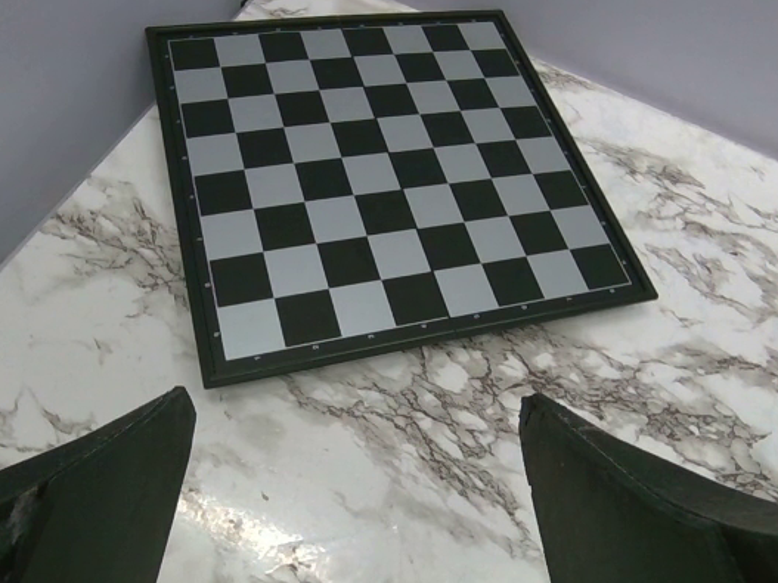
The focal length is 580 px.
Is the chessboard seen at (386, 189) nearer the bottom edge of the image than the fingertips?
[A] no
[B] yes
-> A
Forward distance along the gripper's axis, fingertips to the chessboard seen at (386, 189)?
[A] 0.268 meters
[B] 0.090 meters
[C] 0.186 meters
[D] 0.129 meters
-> A
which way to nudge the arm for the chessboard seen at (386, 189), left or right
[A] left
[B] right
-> B
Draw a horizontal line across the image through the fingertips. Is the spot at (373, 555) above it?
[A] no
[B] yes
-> A
